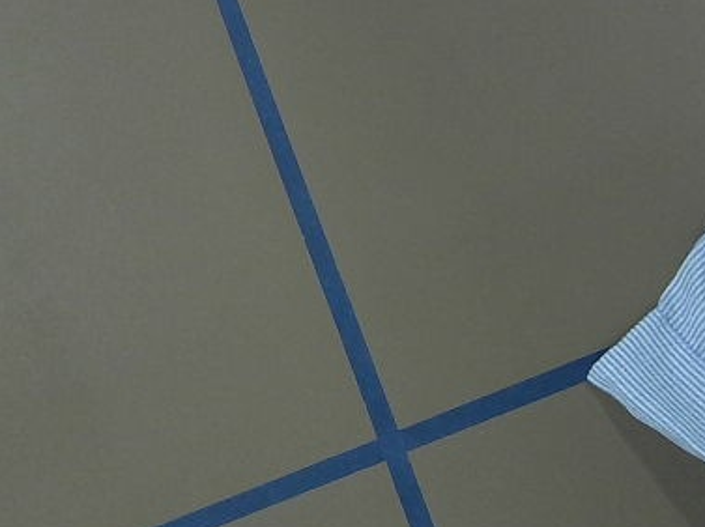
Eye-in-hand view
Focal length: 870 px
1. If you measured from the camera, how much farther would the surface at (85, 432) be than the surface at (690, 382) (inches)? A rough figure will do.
approximately 2 inches
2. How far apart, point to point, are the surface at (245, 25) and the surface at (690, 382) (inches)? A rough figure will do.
approximately 10 inches
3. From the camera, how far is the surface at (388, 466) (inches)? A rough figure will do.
approximately 15 inches
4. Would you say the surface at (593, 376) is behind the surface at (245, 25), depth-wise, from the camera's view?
no
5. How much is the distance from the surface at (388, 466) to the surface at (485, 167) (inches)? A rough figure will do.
approximately 5 inches
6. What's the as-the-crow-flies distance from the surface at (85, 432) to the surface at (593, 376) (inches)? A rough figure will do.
approximately 9 inches
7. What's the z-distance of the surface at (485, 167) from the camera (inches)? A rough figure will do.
approximately 15 inches
